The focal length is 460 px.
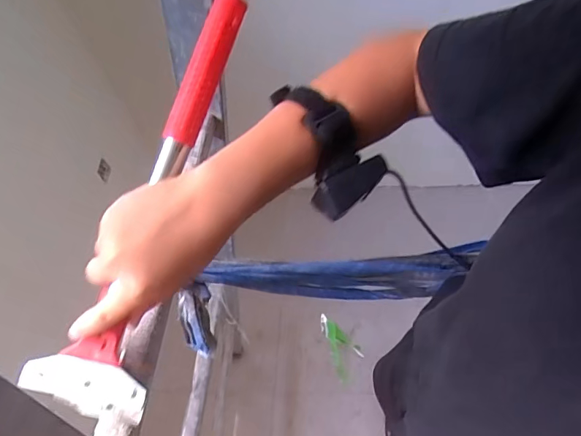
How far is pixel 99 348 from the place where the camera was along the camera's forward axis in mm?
367

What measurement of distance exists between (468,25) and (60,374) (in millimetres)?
419

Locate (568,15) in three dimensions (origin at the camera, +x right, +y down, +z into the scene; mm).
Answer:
(168, -121, 272)

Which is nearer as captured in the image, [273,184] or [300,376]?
[273,184]

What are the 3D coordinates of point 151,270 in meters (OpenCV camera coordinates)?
(-0.095, 0.037, 0.325)

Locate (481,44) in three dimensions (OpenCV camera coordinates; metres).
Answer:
(0.141, -0.127, 0.335)

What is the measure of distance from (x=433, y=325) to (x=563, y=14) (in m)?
0.233

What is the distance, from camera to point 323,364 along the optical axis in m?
1.561

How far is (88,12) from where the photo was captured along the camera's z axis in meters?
0.557

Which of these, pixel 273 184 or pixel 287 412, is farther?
pixel 287 412

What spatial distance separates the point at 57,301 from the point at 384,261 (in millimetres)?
719

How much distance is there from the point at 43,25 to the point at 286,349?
4.041 feet

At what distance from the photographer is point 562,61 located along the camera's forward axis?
28.2 centimetres

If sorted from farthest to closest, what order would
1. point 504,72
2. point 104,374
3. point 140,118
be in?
1. point 140,118
2. point 104,374
3. point 504,72

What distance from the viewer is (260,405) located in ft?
5.004

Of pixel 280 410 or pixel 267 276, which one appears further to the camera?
pixel 280 410

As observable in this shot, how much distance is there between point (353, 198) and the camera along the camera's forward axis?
0.381 metres

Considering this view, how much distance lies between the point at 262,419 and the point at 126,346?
1248mm

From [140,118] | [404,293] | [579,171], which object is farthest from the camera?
[140,118]

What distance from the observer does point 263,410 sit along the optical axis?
4.985ft

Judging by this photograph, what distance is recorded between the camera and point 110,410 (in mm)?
360

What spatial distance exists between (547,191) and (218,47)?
257mm

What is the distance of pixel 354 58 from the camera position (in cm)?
39.5
